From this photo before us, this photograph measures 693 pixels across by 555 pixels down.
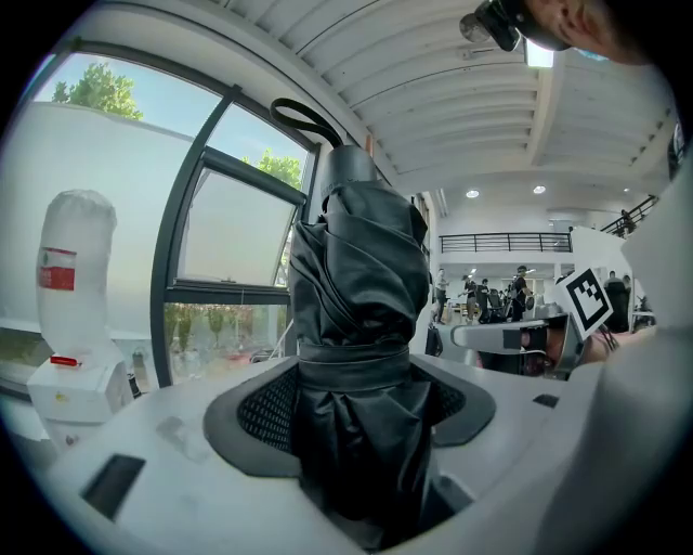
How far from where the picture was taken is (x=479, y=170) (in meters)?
1.481

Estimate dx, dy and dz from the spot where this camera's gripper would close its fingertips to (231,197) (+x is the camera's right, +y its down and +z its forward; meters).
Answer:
(-0.804, -0.588, 0.794)

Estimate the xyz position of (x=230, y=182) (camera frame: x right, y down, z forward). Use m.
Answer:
(-0.794, -0.630, 0.863)

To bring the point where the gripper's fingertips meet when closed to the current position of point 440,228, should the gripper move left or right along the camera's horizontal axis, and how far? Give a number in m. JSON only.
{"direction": "right", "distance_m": 3.625}

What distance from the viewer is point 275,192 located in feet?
3.612

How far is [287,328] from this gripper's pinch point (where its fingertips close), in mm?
907

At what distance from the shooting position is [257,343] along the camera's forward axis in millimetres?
1125

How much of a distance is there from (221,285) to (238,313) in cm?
24.8

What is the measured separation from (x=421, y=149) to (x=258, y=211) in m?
1.979

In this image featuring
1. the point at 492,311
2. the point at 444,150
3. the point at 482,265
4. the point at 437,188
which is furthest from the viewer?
the point at 482,265

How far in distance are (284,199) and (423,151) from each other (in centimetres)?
178.4

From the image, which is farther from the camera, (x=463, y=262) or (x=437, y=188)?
(x=463, y=262)

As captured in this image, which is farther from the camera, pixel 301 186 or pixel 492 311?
pixel 492 311

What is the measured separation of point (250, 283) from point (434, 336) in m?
2.156

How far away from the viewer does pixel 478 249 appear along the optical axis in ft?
17.347

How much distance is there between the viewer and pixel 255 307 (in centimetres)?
109.7

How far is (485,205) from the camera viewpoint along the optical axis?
4995 mm

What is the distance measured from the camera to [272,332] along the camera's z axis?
4.083ft

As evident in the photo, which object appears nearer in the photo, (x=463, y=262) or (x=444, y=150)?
(x=444, y=150)

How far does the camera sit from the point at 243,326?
1024 millimetres

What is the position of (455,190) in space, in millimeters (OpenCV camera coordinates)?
(4366, -3558, 5572)

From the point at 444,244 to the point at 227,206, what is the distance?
6.627 m

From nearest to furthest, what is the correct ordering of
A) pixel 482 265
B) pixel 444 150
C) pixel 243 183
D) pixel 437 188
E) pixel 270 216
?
pixel 243 183, pixel 270 216, pixel 444 150, pixel 437 188, pixel 482 265

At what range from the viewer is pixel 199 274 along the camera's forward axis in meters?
0.865

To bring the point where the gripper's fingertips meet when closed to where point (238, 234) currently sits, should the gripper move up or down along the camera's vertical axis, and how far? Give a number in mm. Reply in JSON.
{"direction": "up", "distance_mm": 355}

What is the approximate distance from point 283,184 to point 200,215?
62.5cm

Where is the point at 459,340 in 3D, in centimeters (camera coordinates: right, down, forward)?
(12.6, 7.3, 15.9)
